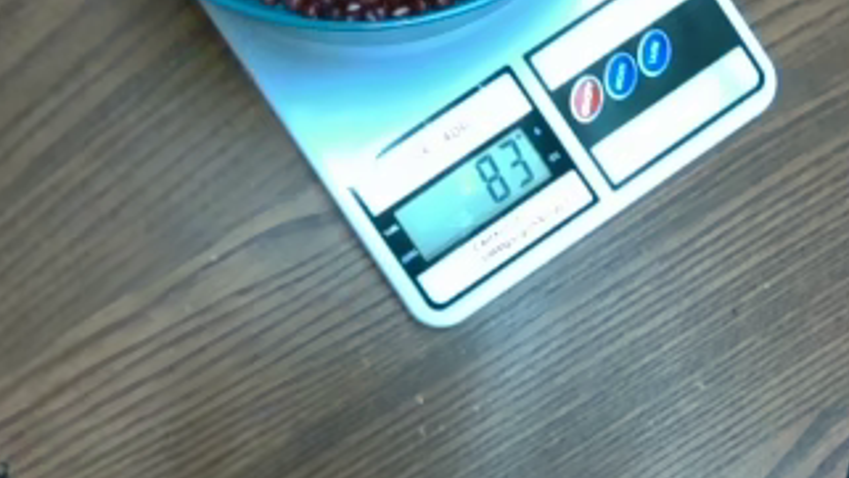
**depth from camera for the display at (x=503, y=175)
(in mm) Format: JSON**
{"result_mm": 290}

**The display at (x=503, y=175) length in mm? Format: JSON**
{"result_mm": 52}

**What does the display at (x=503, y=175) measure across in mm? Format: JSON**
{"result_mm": 21}

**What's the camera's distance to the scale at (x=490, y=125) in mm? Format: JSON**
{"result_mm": 290}

